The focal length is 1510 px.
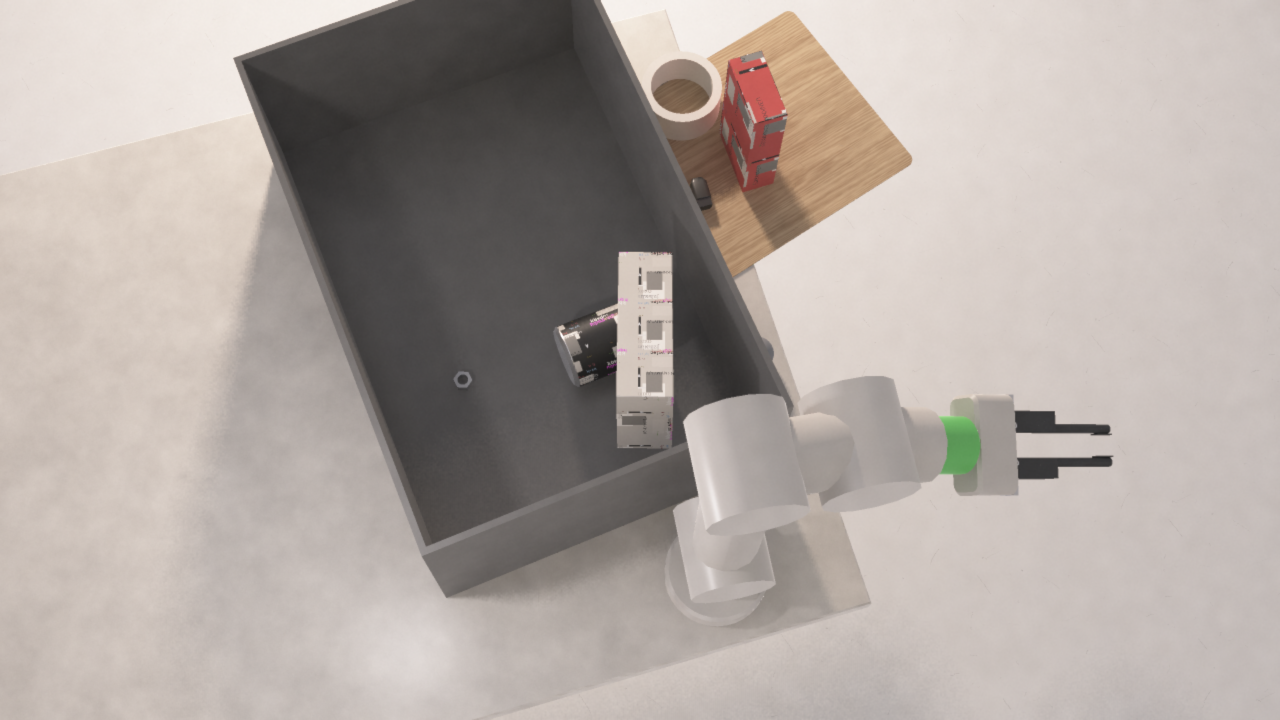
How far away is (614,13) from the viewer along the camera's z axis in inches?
105.74

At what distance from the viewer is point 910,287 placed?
251.7 centimetres

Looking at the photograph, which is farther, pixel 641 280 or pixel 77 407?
pixel 77 407

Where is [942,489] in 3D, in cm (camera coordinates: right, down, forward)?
(48.0, 20.5, 240.2)

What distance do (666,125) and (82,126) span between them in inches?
49.21

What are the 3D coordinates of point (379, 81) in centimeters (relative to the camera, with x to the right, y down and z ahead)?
(-31.0, -33.2, 180.4)

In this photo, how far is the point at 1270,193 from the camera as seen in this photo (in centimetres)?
258.2

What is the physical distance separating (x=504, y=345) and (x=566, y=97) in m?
0.337

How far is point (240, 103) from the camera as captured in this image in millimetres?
2618

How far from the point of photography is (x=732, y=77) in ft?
5.642

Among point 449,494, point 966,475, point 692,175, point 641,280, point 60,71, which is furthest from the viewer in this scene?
point 60,71

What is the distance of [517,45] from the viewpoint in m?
1.855

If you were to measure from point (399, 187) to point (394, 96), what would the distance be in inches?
4.38

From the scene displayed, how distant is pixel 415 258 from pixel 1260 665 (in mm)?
1442

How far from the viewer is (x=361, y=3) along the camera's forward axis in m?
2.687

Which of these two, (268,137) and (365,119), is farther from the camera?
(365,119)

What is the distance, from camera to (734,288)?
5.162ft

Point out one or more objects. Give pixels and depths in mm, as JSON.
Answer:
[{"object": "plug", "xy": [701, 193], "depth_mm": 1834}, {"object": "box", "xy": [752, 121], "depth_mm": 1689}]
